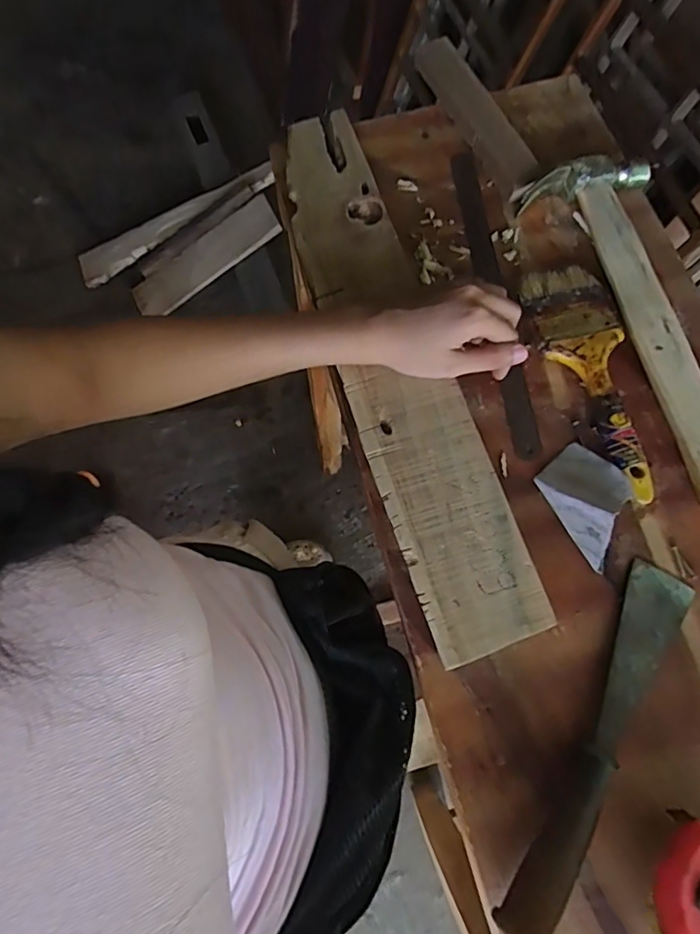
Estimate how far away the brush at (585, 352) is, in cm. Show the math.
Edges: (558, 269), (640, 504)
True size parallel to the image plane ≈ 19.8 cm
Apparent size = √((640 - 558)² + (504 - 269)²) = 249 px
Focal length ≈ 550 px
Distance = focal length × true size / apparent size = 550 × 19.8 / 249 = 43.7 cm
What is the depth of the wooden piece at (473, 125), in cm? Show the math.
Edges: (427, 41), (523, 184)
True size parallel to the image plane ≈ 16.4 cm
Apparent size = √((523 - 427)² + (184 - 41)²) = 172 px
Distance = focal length × true size / apparent size = 550 × 16.4 / 172 = 52.4 cm
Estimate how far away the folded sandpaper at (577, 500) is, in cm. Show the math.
Edges: (536, 477), (602, 571)
True size parallel to the image plane ≈ 8.4 cm
Apparent size = √((602 - 536)² + (571 - 477)²) = 115 px
Distance = focal length × true size / apparent size = 550 × 8.4 / 115 = 40.2 cm
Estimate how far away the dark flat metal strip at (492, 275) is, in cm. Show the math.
Edges: (457, 154), (531, 459)
True size parallel to the image plane ≈ 27.4 cm
Apparent size = √((531 - 457)² + (459 - 154)²) = 314 px
Distance = focal length × true size / apparent size = 550 × 27.4 / 314 = 48.0 cm
